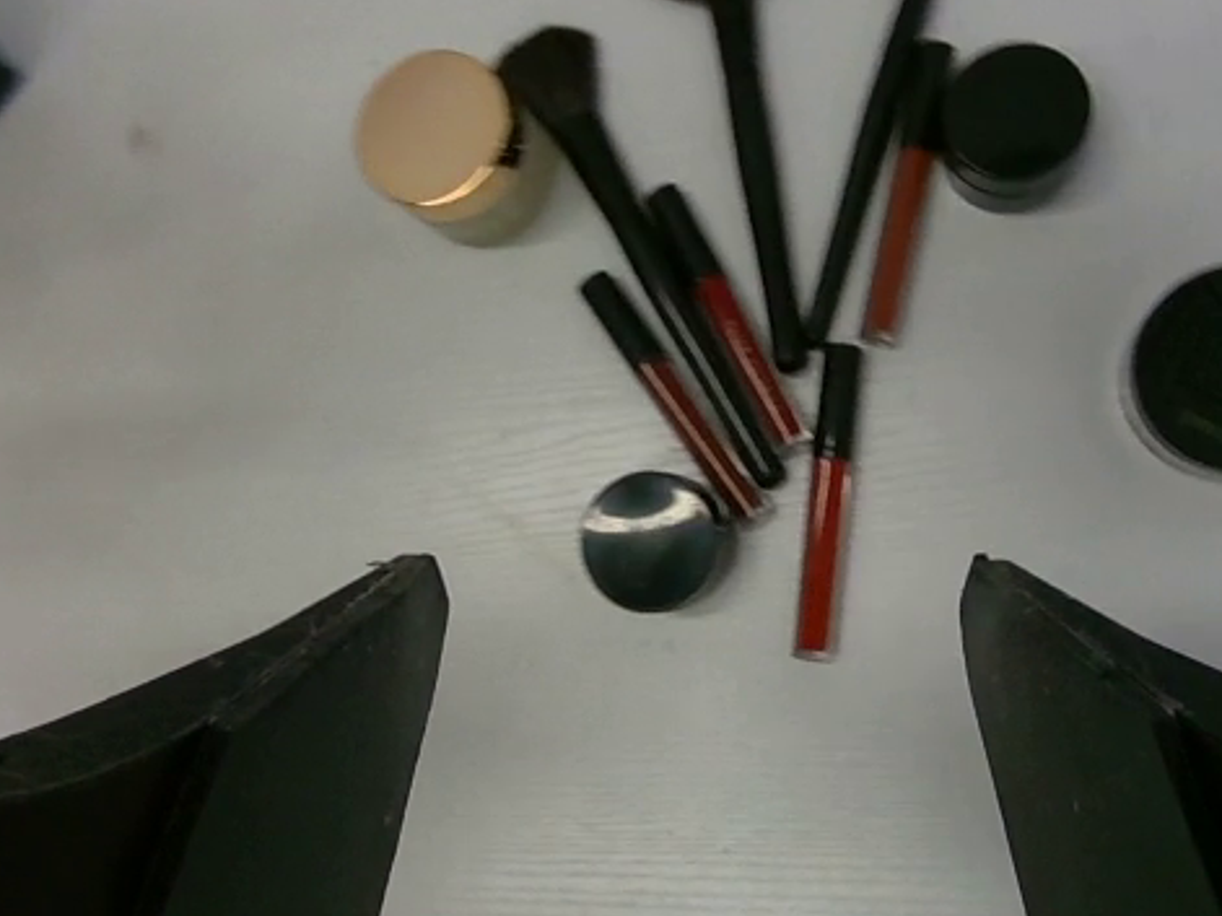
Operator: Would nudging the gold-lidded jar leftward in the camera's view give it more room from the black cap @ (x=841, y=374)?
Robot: Yes.
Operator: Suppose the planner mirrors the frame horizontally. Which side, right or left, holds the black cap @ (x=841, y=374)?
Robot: Left.
